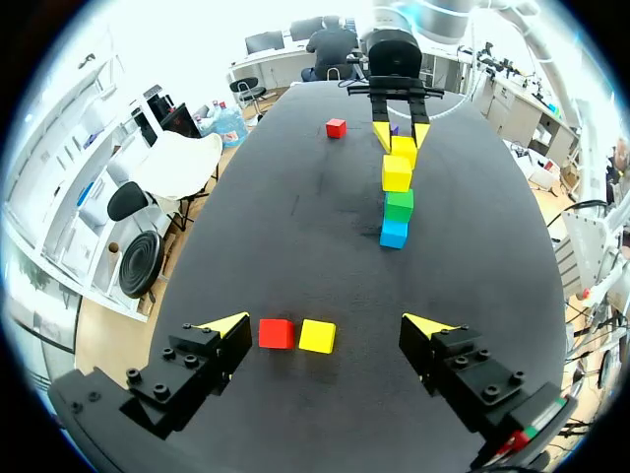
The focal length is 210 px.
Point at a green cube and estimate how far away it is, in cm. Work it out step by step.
Pixel: (399, 202)
Endpoints: (399, 192), (399, 221)
Apparent size = 221 - 192 = 29 px
Physical size: about 3.3 cm
Depth = focal length * physical size / apparent size = 210 * 3.3 / 29 = 23.9 cm
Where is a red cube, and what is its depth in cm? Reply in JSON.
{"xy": [274, 332], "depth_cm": 19.4}
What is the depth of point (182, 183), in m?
0.929
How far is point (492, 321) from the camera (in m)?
0.187
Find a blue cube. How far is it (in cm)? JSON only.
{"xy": [395, 231], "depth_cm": 23.4}
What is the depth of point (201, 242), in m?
0.299
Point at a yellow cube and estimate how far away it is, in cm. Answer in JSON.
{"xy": [318, 334], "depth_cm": 19.0}
